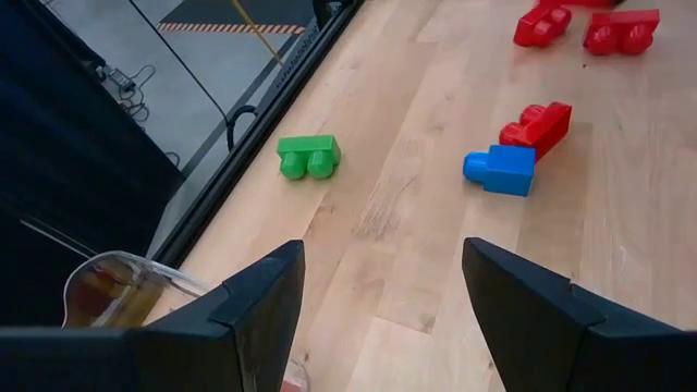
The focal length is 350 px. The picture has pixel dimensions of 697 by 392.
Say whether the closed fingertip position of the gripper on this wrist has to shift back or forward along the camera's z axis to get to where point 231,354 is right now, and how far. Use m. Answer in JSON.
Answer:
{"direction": "back", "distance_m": 0.051}

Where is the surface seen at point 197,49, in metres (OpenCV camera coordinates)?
(-1.147, -1.121, 2.615)

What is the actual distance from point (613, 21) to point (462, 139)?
0.219m

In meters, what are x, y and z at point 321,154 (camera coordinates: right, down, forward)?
(-0.031, -0.048, 0.370)

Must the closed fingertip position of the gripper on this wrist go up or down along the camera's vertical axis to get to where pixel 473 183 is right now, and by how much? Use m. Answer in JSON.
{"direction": "up", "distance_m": 0.035}

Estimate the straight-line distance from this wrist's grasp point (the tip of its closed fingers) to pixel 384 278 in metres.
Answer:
0.205

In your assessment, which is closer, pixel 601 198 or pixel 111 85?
pixel 601 198

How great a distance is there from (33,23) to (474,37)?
4.500ft

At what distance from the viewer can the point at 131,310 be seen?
1.081 feet

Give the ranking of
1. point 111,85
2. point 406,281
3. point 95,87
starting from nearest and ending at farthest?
point 406,281
point 95,87
point 111,85

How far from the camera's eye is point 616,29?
0.388 metres

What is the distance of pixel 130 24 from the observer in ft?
10.407

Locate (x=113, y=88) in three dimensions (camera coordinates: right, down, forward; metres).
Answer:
(-1.708, -0.798, 2.512)

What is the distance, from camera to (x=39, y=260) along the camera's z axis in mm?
1092

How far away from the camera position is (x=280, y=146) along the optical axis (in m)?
0.389

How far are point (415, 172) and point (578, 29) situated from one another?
296 millimetres

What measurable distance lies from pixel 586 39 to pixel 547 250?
0.925ft

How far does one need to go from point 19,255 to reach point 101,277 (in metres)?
1.117

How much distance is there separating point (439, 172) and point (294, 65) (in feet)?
0.908

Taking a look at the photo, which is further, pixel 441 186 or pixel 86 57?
pixel 86 57

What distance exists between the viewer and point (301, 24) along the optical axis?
246.9 centimetres

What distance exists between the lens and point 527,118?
0.344 meters

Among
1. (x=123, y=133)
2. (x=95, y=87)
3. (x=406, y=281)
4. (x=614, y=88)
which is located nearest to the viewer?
(x=406, y=281)

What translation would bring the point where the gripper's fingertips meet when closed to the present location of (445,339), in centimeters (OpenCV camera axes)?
(6.2, 8.7, 15.8)

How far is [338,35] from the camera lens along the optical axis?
0.550m

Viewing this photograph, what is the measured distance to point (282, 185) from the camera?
398mm

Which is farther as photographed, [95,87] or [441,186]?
[95,87]
